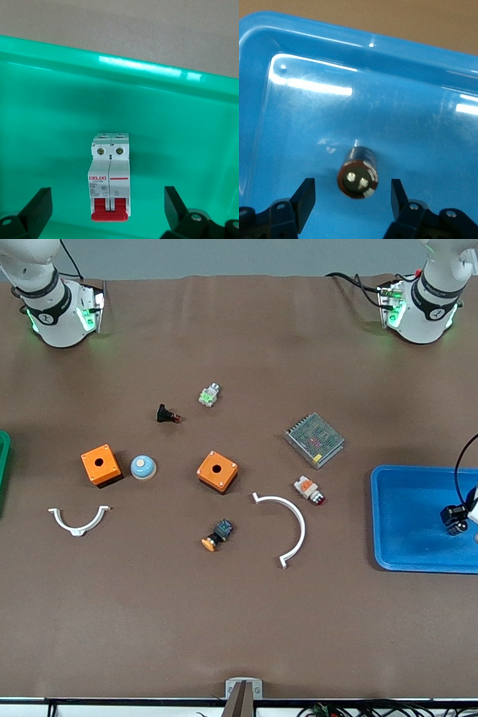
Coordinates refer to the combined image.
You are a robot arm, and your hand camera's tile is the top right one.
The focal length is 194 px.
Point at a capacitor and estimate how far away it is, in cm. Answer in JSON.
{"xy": [359, 171], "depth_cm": 14.2}
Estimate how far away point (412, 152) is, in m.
0.185
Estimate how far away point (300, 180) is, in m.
0.191
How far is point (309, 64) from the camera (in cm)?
17.9
